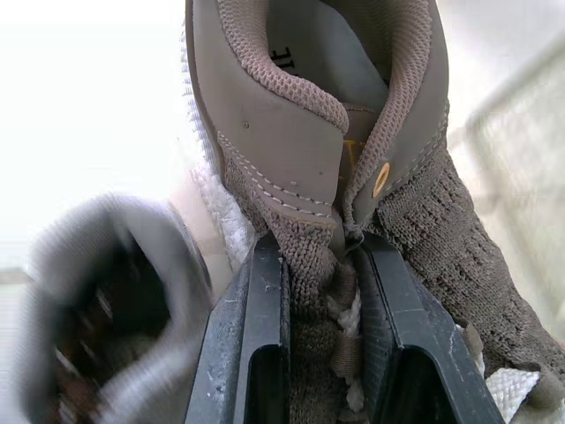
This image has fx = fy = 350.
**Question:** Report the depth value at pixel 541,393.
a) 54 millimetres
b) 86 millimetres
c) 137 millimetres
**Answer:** b

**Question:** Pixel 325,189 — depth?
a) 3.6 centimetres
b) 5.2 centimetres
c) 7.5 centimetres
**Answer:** c

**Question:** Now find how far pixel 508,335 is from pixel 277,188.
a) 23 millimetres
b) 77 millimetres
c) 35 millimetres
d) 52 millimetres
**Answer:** b

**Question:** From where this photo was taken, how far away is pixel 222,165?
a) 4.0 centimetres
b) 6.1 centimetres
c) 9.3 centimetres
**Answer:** c

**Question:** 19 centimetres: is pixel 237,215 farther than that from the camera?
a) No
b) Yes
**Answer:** a

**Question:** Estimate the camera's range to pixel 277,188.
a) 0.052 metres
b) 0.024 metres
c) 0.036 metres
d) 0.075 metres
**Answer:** d

